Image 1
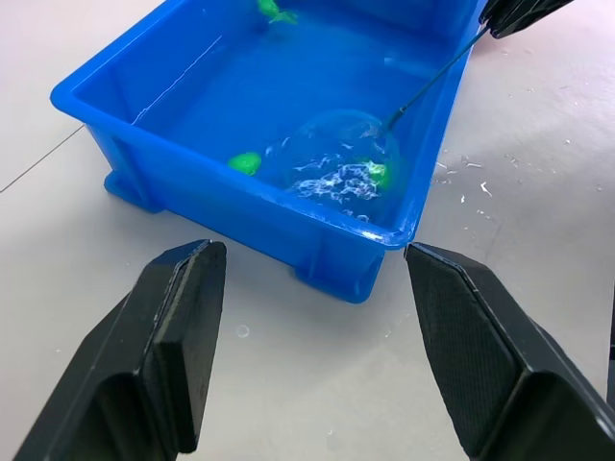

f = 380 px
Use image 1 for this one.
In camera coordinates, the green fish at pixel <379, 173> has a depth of 0.24 meters.
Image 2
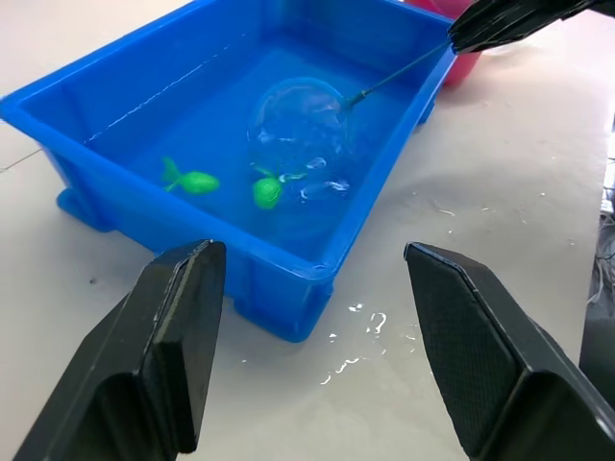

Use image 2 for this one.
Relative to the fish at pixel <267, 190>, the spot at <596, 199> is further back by 0.11 meters.
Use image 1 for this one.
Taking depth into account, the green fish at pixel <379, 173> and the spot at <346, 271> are 0.07 meters apart.
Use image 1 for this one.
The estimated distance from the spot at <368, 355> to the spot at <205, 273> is 0.15 meters.
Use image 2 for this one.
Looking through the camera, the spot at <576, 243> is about 0.30 meters away.
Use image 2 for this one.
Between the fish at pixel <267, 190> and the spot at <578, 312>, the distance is 0.23 meters.
